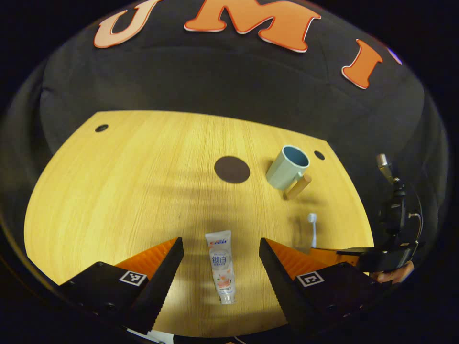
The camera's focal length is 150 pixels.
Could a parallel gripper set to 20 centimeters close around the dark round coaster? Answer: yes
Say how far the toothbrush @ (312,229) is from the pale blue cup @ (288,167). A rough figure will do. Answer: 21 centimeters
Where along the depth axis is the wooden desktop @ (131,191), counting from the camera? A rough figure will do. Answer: 32 centimeters
